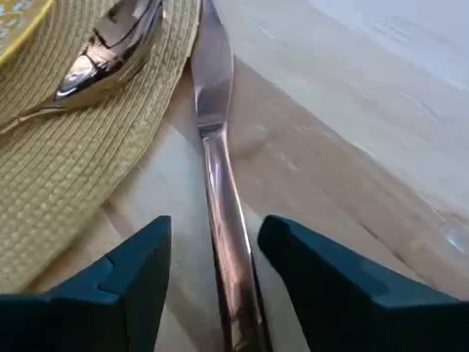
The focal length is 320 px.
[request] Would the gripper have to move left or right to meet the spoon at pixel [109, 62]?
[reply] left
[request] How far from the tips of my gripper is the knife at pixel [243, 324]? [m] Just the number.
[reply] 0.030
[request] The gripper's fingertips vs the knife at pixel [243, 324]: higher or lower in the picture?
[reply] higher
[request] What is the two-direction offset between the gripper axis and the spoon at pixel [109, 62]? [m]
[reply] 0.047 to the left and 0.054 up
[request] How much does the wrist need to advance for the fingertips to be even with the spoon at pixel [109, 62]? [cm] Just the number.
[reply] 4.3
